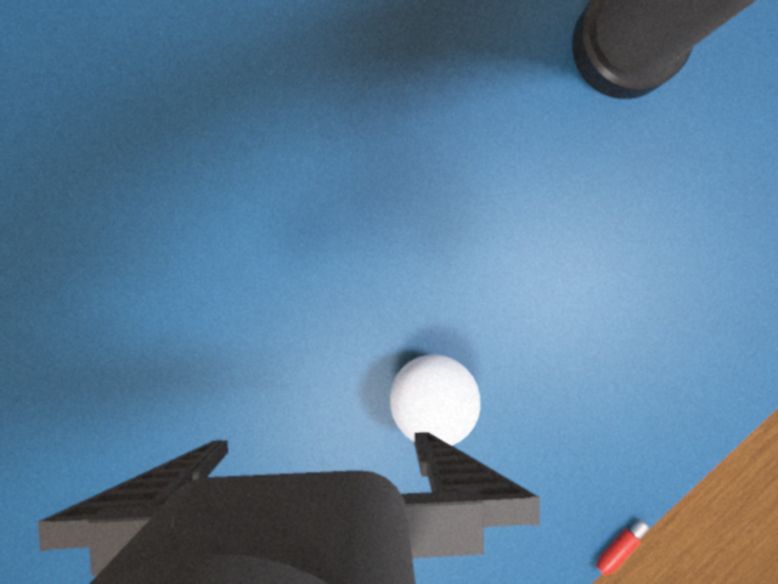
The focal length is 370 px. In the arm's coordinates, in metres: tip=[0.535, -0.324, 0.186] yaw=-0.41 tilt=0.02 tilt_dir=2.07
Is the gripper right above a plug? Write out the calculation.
Plug: pixel (621, 548)
Going straight down, the gripper lands at: (353, 359)
Offset right in the picture ~ 0.217 m
Offset up in the picture ~ -0.162 m
Picture right, in the arm's axes = (cos(yaw), sin(yaw)) = (cos(-0.41), sin(-0.41)) = (0.917, -0.399)
Picture up, in the arm's axes = (-sin(yaw), cos(yaw)) = (0.399, 0.917)
Move = offset right * picture right + offset up * picture up = 0.217 * (0.917, -0.399) + (-0.162) * (0.399, 0.917) = (0.134, -0.235) m
Target = tip + move = (0.535, -0.324) + (0.134, -0.235) = (0.669, -0.559) m
Length of the move = sqrt(0.134**2 + (-0.235)**2) = 0.271 m
Lined up (within 0.02 m)? 0.271 >= 0.02, so no
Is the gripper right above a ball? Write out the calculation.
Ball: pixel (435, 398)
Going straight down, the gripper lands at: (353, 359)
Offset right in the picture ~ 0.060 m
Offset up in the picture ~ -0.014 m
Picture right, in the arm's axes = (cos(yaw), sin(yaw)) = (cos(-0.41), sin(-0.41)) = (0.917, -0.399)
Picture up, in the arm's axes = (-sin(yaw), cos(yaw)) = (0.399, 0.917)
Move = offset right * picture right + offset up * picture up = 0.060 * (0.917, -0.399) + (-0.014) * (0.399, 0.917) = (0.049, -0.037) m
Target = tip + move = (0.535, -0.324) + (0.049, -0.037) = (0.584, -0.361) m
Length of the move = sqrt(0.049**2 + (-0.037)**2) = 0.061 m
Lined up (within 0.02 m)? 0.061 >= 0.02, so no
